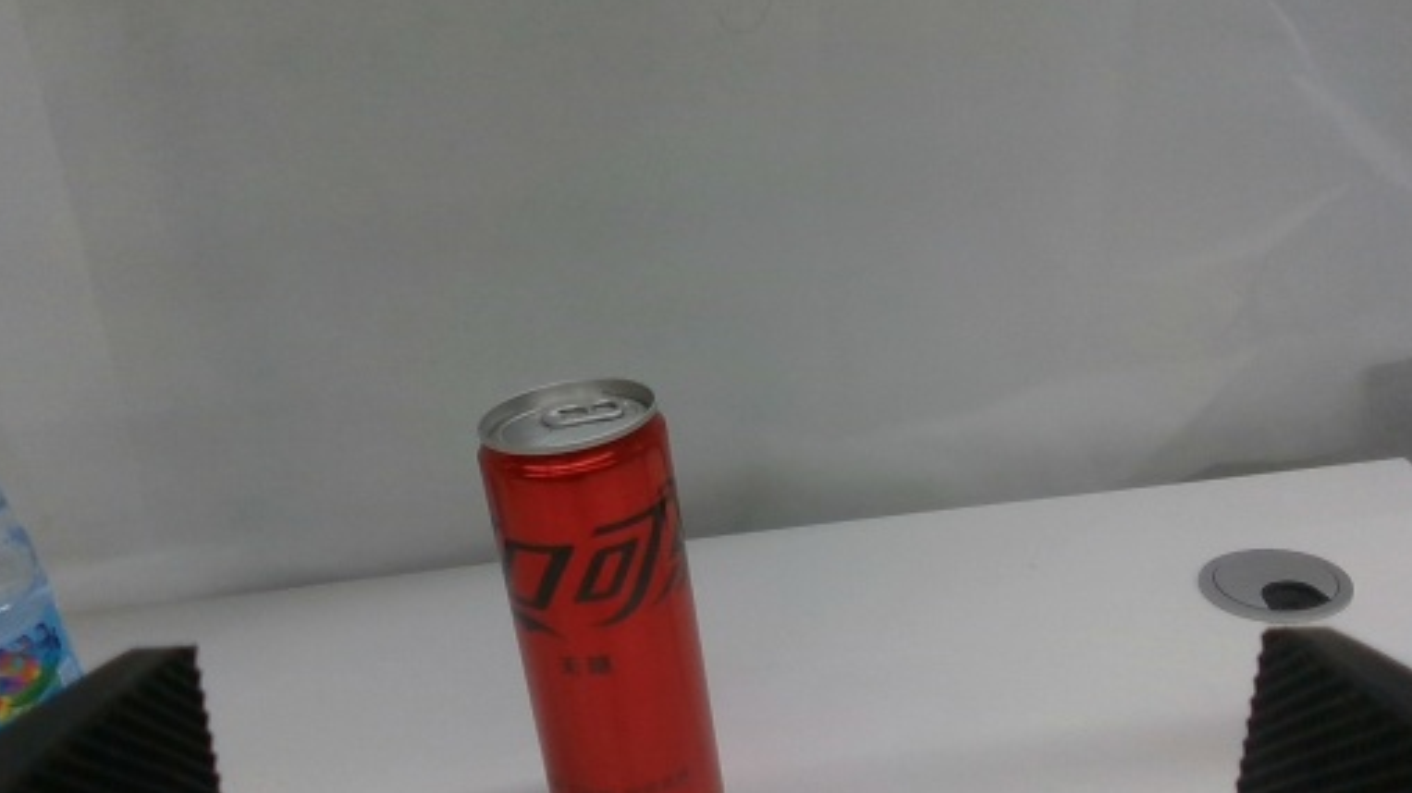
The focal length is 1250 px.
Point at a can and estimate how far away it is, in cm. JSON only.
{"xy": [606, 616], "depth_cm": 36.0}
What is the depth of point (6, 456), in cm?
60.0
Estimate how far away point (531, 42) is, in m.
0.547
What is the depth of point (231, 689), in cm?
53.4
